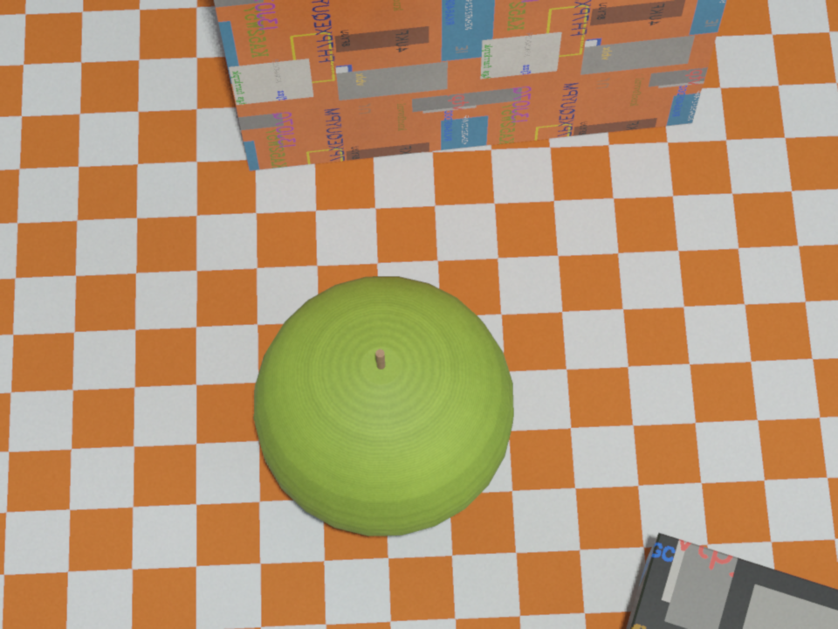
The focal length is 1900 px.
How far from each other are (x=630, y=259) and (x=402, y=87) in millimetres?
98

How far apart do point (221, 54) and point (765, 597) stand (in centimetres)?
26.5

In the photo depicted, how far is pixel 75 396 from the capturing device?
616 millimetres

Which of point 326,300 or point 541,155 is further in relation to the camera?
point 541,155

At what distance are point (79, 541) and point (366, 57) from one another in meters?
0.18

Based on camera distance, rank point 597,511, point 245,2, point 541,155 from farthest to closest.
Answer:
1. point 541,155
2. point 597,511
3. point 245,2

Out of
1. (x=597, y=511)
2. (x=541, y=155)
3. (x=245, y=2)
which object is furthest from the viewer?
(x=541, y=155)

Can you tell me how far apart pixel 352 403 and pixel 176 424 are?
0.10 metres

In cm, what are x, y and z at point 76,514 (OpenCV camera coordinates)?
(-10.9, 6.3, 60.2)

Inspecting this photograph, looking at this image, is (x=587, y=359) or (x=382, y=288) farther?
(x=587, y=359)

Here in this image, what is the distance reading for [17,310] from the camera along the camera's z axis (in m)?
0.63

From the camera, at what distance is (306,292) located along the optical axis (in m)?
0.63

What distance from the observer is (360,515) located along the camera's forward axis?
1.813 ft

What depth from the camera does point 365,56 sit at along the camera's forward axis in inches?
22.84

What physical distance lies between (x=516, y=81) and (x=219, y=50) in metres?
0.12

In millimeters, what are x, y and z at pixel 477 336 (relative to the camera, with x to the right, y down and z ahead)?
(17, 7, 558)

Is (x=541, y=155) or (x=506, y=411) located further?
(x=541, y=155)

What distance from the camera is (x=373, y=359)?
1.781ft

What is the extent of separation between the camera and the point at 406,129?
62.9 cm

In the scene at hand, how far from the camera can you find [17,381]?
618 millimetres

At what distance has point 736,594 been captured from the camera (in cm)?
55.5

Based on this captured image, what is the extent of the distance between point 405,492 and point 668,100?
173 mm

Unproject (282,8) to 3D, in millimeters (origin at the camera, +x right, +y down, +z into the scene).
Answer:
(-39, -88, 548)
